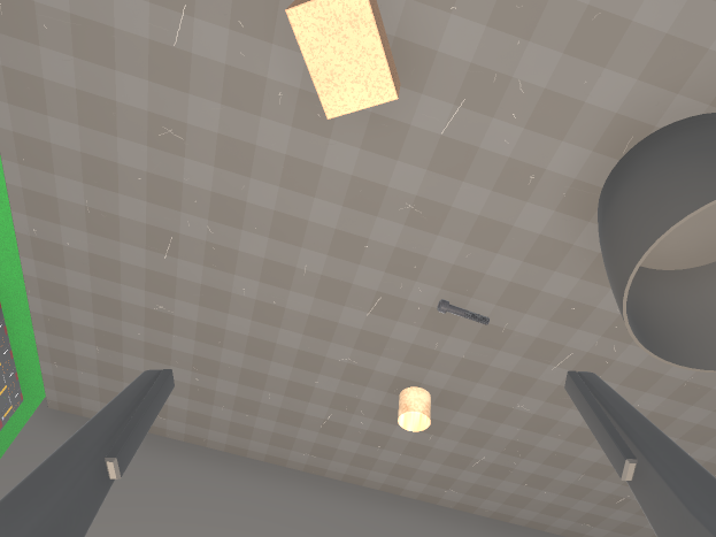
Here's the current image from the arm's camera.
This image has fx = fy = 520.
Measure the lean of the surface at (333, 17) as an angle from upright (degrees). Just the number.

90

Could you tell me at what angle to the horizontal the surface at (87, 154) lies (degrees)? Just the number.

0

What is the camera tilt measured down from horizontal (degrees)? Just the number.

51

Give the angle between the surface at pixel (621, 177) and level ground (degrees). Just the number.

81

